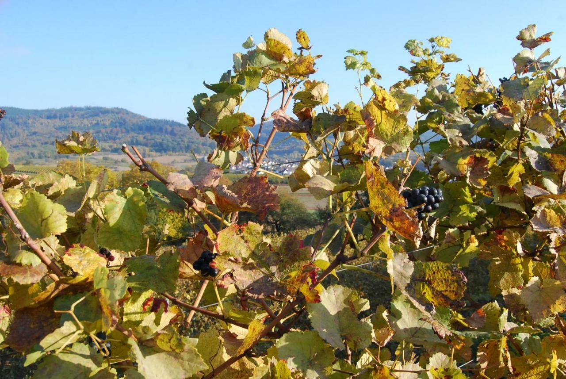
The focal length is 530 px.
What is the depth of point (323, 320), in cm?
79.2
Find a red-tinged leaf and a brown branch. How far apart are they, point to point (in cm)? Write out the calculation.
Red-tinged leaf: pixel (390, 204), depth ≈ 69.5 cm
Brown branch: pixel (165, 181), depth ≈ 78.0 cm
Offset across the image ≈ 31.6 cm
Depth offset = 78.0 − 69.5 = 8.5 cm
Distance = √(offset across the image² + depth offset²) = √(31.6² + 8.5²) = 32.7 cm
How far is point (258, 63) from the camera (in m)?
0.89
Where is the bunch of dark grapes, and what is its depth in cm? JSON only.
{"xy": [423, 200], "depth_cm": 88.1}
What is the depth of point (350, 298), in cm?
83.3
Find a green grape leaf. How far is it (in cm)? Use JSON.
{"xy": [341, 318], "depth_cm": 80.9}
